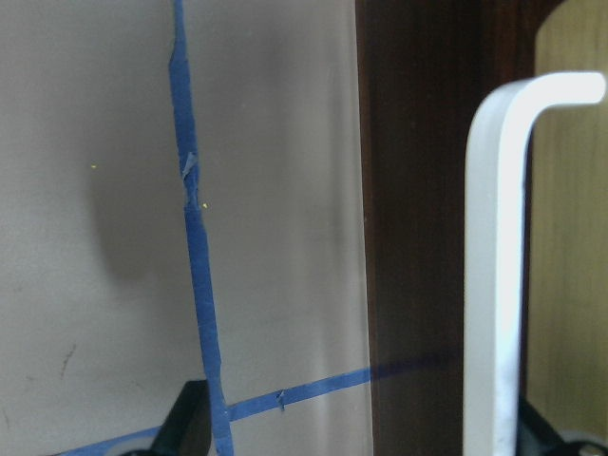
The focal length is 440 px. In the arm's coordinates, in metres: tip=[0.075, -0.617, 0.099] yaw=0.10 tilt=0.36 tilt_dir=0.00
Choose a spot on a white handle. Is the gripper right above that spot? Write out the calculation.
White handle: pixel (494, 265)
Spot straight below the gripper: (264, 305)
Gap right in the picture: about 0.032 m
Gap up in the picture: about 0.051 m
Picture right, in the arm's axes = (cos(yaw), sin(yaw)) = (cos(0.10), sin(0.10)) = (0.995, 0.100)
Picture up, in the arm's axes = (-sin(yaw), cos(yaw)) = (-0.100, 0.995)
Move = gap right * picture right + gap up * picture up = 0.032 * (0.995, 0.100) + 0.051 * (-0.100, 0.995) = (0.027, 0.054) m
New position = tip + move = (0.075, -0.617) + (0.027, 0.054) = (0.102, -0.563) m
Distance to move = sqrt(0.027^2 + 0.054^2) = 0.060 m
Lined up (within 0.02 m)? 0.060 >= 0.02, so no
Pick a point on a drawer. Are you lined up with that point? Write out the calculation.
Drawer: pixel (419, 190)
Spot straight below the gripper: (264, 305)
Gap right in the picture: about 0.059 m
Gap up in the picture: about 0.068 m
Picture right, in the arm's axes = (cos(yaw), sin(yaw)) = (cos(0.10), sin(0.10)) = (0.995, 0.100)
Picture up, in the arm's axes = (-sin(yaw), cos(yaw)) = (-0.100, 0.995)
Move = gap right * picture right + gap up * picture up = 0.059 * (0.995, 0.100) + 0.068 * (-0.100, 0.995) = (0.052, 0.074) m
New position = tip + move = (0.075, -0.617) + (0.052, 0.074) = (0.127, -0.543) m
Distance to move = sqrt(0.052^2 + 0.074^2) = 0.090 m
Lined up (within 0.02 m)? 0.090 >= 0.02, so no
